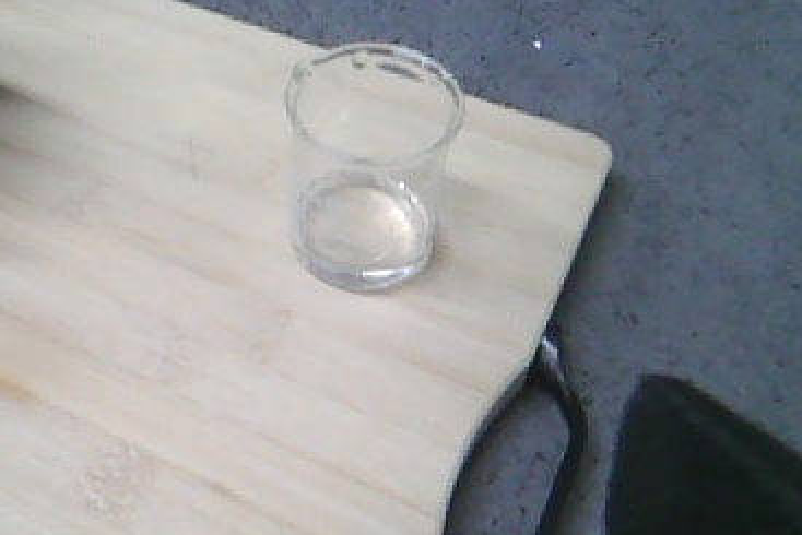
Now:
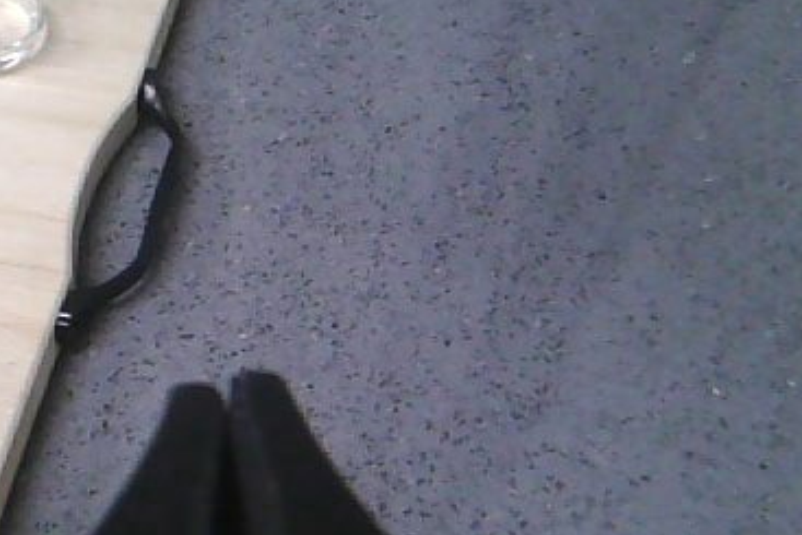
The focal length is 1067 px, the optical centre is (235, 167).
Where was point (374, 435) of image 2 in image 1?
out of view
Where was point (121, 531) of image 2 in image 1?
on the gripper
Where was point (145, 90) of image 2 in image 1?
[544, 350]
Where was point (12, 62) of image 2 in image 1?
[386, 280]
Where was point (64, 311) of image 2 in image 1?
out of view
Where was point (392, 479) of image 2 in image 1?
out of view
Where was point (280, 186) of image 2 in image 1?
hidden
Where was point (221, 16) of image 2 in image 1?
[636, 260]
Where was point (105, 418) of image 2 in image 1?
out of view
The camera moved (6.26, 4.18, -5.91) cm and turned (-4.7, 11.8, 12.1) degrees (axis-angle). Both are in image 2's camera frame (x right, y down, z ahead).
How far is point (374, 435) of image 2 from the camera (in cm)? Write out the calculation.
Match in image 1: out of view, so can't triangulate
Depth ≈ 31.4 cm
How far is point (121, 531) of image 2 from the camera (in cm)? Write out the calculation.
Match in image 1: it moves with the camera, so can't triangulate
Depth ≈ 8.4 cm
